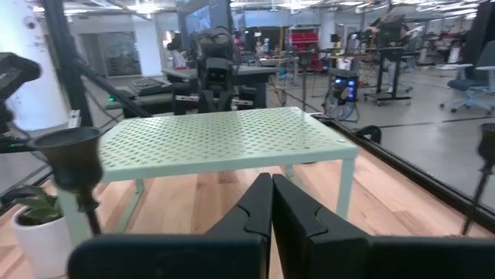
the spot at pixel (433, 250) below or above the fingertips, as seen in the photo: below
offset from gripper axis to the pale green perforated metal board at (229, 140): left 35 millimeters, down 54 millimeters
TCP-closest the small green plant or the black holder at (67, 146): the black holder
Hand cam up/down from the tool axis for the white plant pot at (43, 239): down
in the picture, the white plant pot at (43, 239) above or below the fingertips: below
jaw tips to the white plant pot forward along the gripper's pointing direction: 124 millimeters
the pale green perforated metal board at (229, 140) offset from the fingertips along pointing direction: 198 millimeters
